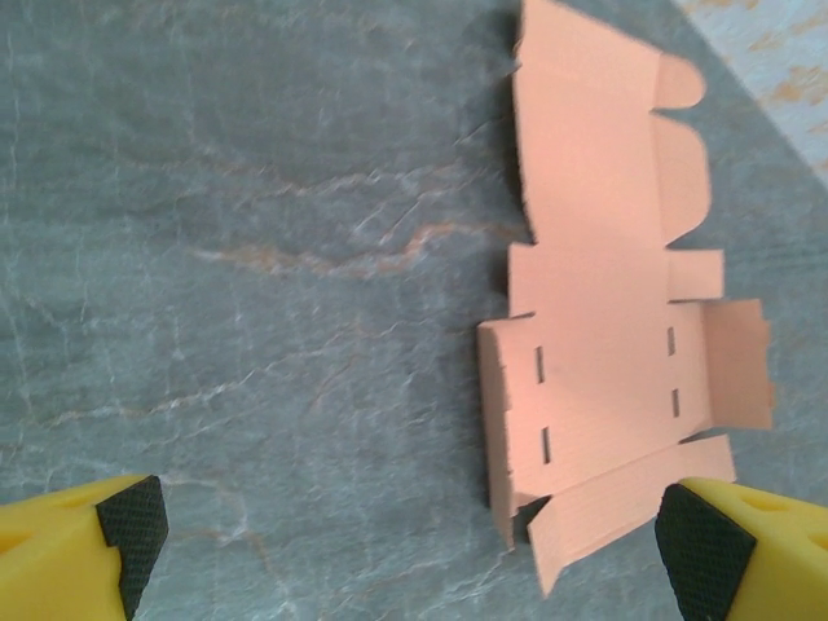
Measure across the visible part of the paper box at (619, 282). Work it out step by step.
True size ≈ 33.0 cm
Endpoints: (604, 25), (635, 526)
Size in pixels = √((635 - 604)² + (526 - 25)²) = 502 px
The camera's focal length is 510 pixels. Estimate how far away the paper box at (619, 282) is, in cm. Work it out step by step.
Depth = focal length · true size / size in pixels = 510 · 33.0 / 502 = 33.5 cm
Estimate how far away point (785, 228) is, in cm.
51.2
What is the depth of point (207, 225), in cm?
18.5
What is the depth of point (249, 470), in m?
0.189
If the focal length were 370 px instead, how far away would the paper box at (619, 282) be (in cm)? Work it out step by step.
Depth = focal length · true size / size in pixels = 370 · 33.0 / 502 = 24.3 cm
